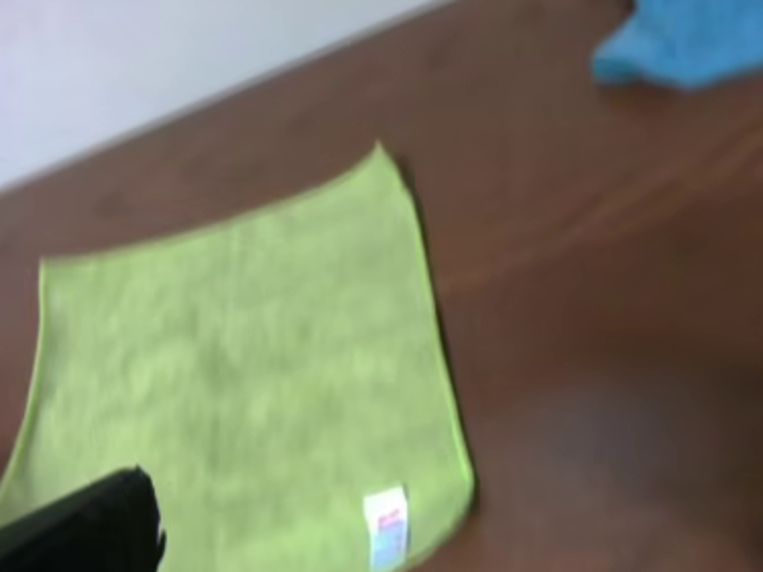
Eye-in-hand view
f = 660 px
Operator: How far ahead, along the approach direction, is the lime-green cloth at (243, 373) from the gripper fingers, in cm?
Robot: 29.0 cm or so.
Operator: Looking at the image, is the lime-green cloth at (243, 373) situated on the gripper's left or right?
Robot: The lime-green cloth at (243, 373)? left.
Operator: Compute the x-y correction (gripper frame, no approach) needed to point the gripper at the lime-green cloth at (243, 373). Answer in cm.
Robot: Go 15.0 cm left and 15.3 cm down.
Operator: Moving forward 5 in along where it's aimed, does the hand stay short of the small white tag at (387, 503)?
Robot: Yes.
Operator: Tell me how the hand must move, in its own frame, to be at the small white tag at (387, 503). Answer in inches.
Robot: Move 1.8 in left, 6.7 in down and 7.5 in forward.
